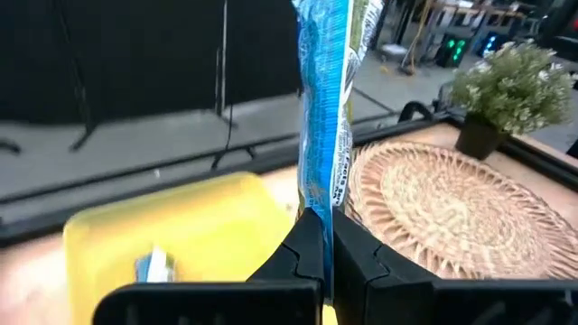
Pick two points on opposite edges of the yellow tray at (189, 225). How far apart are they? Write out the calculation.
Actual span ≈ 24.2 cm
Edge pixels: (66, 273), (286, 211)
Span in pixels = √((286 - 66)² + (273 - 211)²) = 229 px
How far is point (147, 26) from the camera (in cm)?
172.8
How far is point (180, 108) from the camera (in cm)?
210.9
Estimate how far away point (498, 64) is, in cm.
50.2
